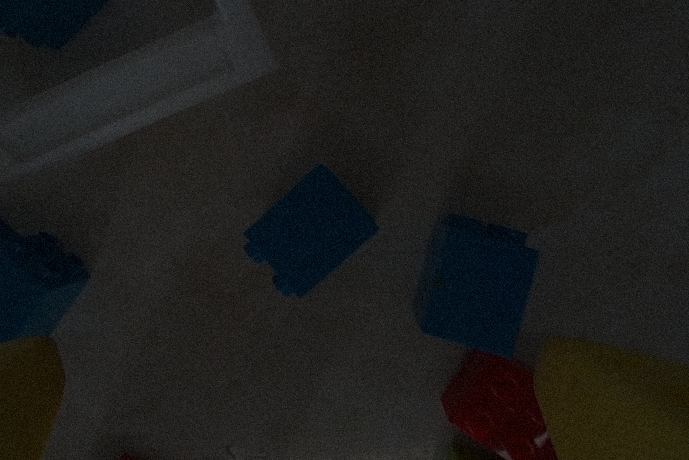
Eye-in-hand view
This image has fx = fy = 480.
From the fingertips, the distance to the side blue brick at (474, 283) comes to nine centimetres.
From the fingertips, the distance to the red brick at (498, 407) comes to twelve centimetres.
